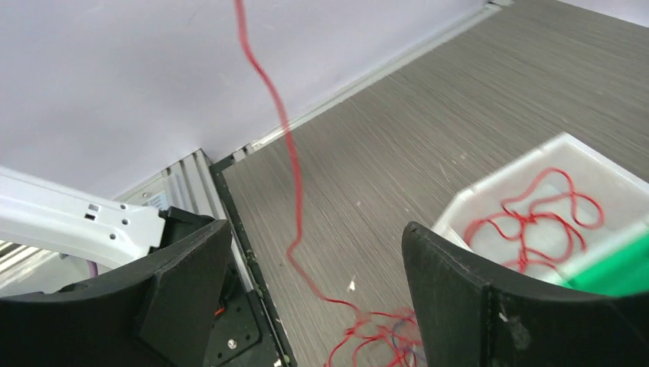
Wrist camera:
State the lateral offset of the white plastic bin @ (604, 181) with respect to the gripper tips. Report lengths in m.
0.294 metres to the right.
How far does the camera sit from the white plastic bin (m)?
0.334 metres.
